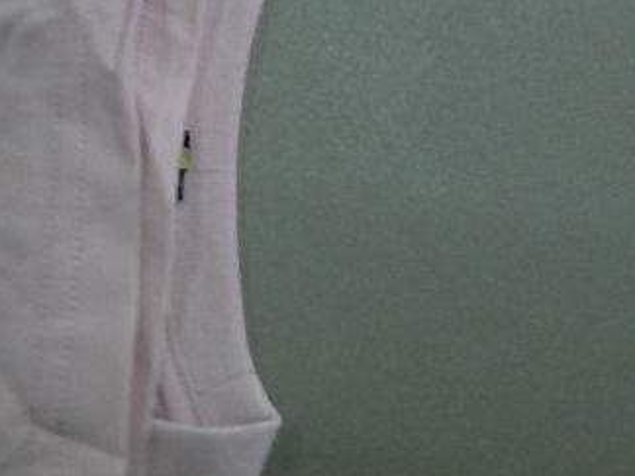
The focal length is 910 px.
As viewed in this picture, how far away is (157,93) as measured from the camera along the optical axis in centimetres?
21.4

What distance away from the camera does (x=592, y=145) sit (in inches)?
9.34

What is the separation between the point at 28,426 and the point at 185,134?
0.241 feet

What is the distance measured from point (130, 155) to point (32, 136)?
2.1cm

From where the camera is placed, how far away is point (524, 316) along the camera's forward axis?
0.728 feet

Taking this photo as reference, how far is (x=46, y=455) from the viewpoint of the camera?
19.1 cm

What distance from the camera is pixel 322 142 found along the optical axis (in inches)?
8.75

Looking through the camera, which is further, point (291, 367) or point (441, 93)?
point (441, 93)

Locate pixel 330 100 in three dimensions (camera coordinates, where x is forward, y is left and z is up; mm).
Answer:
(225, -3, 34)

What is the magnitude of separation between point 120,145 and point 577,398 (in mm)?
125

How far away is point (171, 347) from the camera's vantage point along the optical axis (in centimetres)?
20.2

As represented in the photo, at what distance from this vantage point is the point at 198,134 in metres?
0.216

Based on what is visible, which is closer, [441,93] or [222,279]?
[222,279]

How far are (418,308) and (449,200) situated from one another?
29 millimetres

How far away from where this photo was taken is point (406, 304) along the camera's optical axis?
0.217 metres

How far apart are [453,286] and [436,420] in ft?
0.107

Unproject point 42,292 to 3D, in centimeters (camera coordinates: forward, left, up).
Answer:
(19.9, 5.9, -1.2)

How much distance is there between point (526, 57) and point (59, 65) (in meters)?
0.118

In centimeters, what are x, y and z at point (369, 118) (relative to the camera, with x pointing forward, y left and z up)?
(22.6, -1.3, 3.0)

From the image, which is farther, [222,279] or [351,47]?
[351,47]

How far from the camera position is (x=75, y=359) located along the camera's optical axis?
0.196 meters
